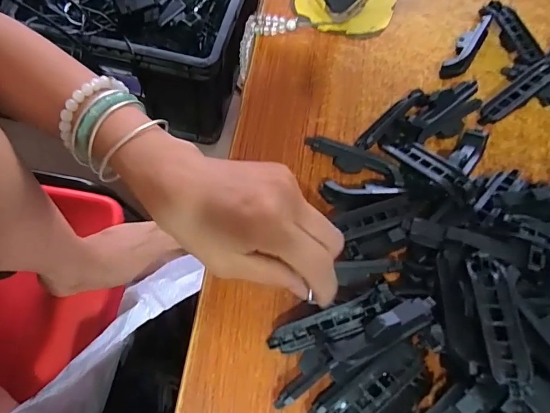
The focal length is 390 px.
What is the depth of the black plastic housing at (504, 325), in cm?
22.0
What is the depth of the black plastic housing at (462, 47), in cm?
33.3
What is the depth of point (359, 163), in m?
0.29
